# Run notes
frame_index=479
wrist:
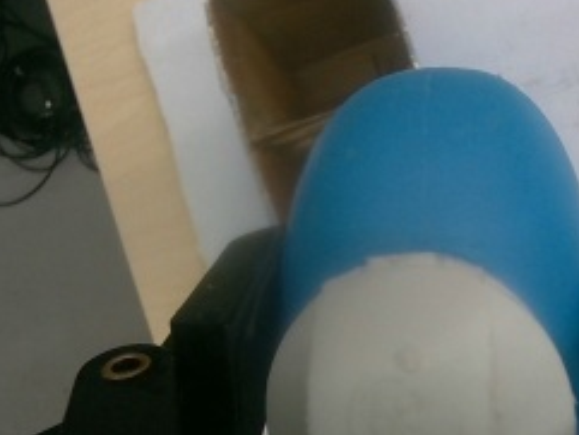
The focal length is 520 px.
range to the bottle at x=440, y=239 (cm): 6.7
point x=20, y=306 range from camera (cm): 138.3
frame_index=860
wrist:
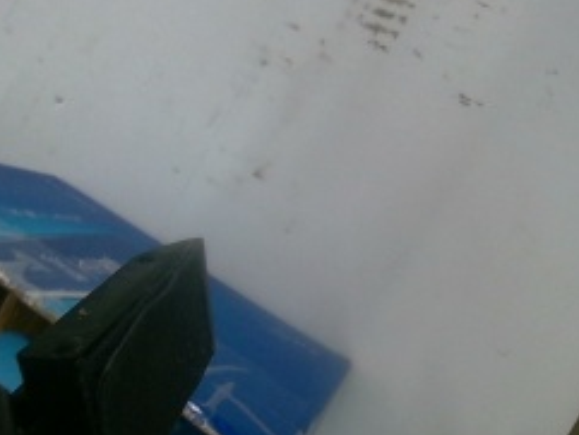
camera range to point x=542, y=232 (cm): 31.2
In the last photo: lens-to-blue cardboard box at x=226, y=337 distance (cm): 26.6
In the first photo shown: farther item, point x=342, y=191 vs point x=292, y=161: point x=292, y=161
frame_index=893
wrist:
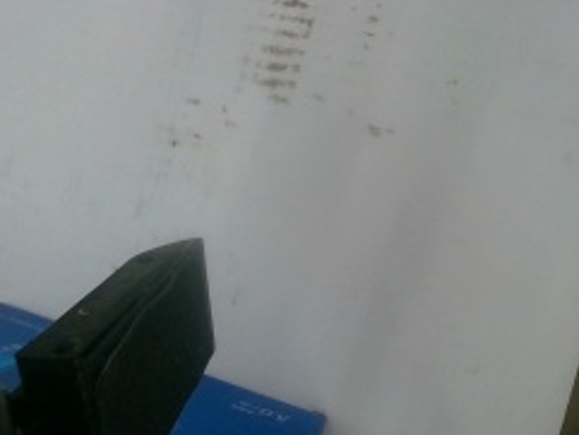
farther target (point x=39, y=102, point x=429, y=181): point x=39, y=102
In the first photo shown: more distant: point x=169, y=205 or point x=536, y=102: point x=169, y=205
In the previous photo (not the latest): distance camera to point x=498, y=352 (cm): 31.3
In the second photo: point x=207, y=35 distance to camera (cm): 37.4
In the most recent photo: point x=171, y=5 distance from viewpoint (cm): 38.2
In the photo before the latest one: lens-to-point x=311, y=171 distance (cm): 35.0
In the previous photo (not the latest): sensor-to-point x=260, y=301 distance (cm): 35.2
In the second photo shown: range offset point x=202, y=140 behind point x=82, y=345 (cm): 30.2
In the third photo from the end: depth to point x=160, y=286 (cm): 53.1
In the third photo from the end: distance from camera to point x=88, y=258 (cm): 132.4
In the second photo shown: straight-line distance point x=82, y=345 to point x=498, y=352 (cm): 30.0
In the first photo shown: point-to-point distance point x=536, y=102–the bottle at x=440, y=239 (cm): 39.7
